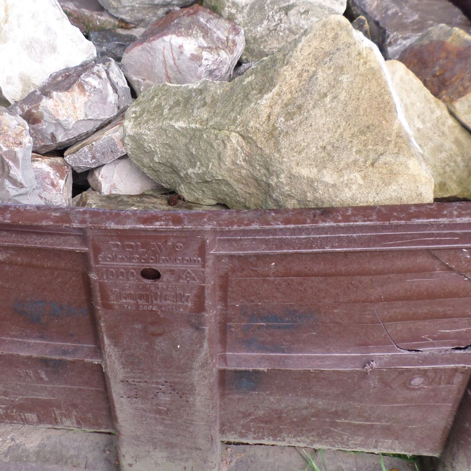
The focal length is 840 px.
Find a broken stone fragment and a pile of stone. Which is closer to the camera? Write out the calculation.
Broken stone fragment: at (283, 130), depth ≈ 108.7 cm
Pile of stone: at (200, 89), depth ≈ 123.2 cm
Comparison: 108.7 < 123.2
Answer: broken stone fragment
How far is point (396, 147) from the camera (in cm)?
105.2
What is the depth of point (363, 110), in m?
1.076
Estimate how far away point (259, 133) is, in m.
1.102
